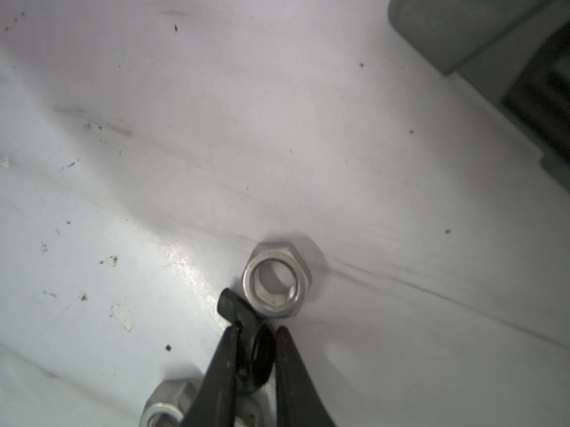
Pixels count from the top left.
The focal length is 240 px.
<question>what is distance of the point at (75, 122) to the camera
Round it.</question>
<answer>0.10 m</answer>
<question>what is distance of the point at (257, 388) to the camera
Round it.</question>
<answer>0.09 m</answer>
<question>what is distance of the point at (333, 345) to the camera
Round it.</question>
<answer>0.10 m</answer>
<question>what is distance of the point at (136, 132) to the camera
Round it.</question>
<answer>0.10 m</answer>
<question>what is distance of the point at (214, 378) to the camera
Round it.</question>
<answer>0.07 m</answer>
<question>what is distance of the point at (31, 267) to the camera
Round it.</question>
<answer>0.11 m</answer>
